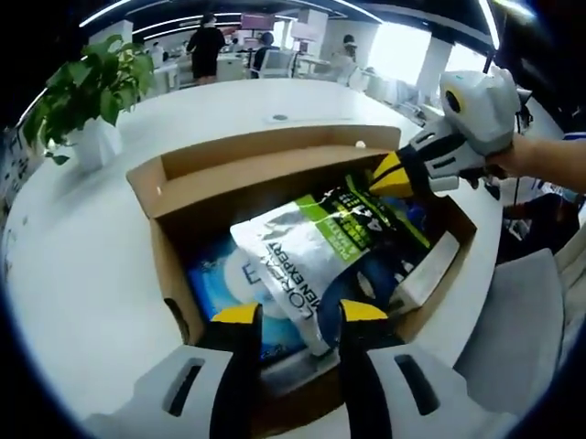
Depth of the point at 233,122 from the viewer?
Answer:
Maybe 16 inches.
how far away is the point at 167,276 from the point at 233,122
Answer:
It's about 17 inches.
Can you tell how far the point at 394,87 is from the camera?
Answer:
The point at 394,87 sits about 137 inches away.
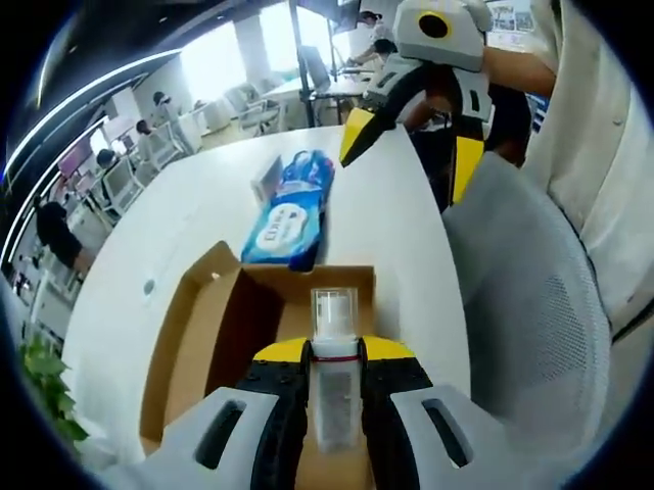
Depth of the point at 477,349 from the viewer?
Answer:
Maybe 9 inches.
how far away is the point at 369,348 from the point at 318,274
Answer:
It's about 6 inches.
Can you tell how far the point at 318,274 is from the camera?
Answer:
The point at 318,274 sits about 9 inches away.
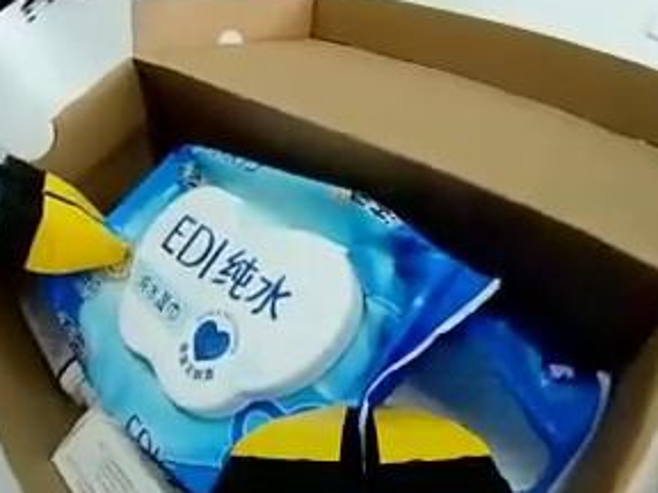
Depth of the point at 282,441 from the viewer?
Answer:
Maybe 4 inches.
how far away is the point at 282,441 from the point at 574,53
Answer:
It's about 9 inches.
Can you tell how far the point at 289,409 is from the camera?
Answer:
The point at 289,409 sits about 5 inches away.
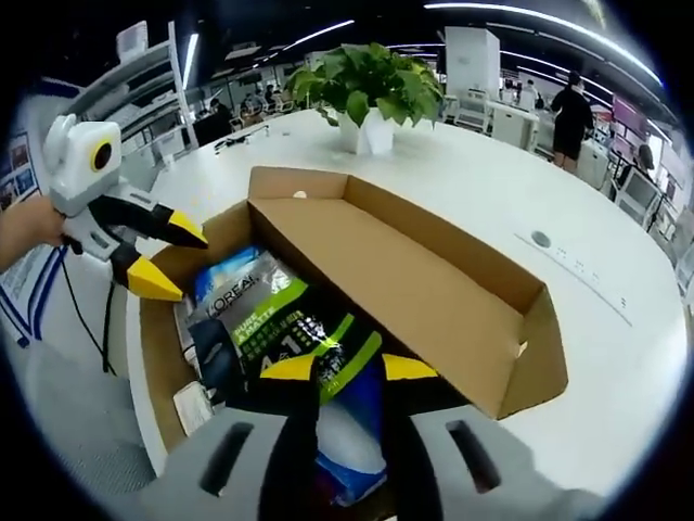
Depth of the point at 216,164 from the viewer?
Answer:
Maybe 28 inches.
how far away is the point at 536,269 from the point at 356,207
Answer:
It's about 11 inches.
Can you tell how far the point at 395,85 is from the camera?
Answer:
The point at 395,85 sits about 15 inches away.
